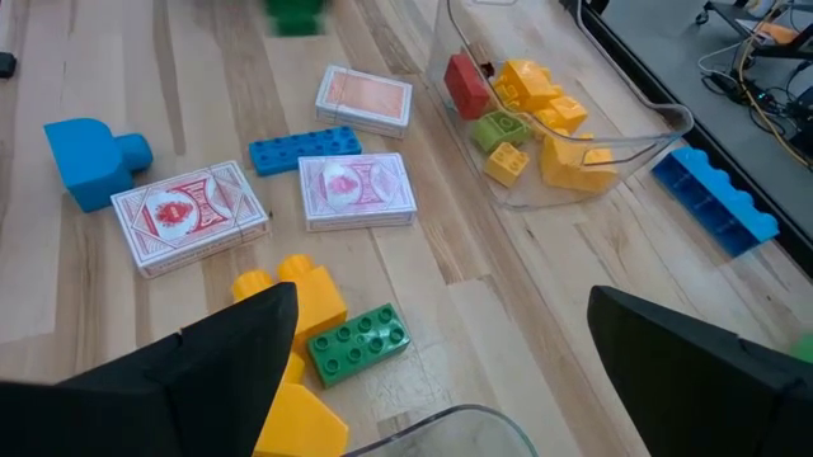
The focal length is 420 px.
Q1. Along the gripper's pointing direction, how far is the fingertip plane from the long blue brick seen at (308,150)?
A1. approximately 27.6 centimetres

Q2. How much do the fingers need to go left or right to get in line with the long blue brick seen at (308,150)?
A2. 10.0 centimetres to the left

